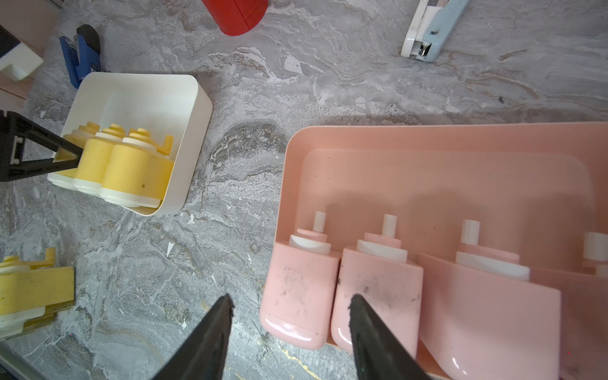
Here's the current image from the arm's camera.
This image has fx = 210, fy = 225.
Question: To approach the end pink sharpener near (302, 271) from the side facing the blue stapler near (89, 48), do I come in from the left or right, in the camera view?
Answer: left

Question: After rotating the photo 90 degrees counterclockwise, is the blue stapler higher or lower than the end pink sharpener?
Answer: lower

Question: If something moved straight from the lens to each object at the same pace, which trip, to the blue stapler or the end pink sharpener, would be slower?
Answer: the blue stapler

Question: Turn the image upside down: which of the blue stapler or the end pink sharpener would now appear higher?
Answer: the end pink sharpener

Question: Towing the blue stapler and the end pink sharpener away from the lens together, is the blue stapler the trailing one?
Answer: no

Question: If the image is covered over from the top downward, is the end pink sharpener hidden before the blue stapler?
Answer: no

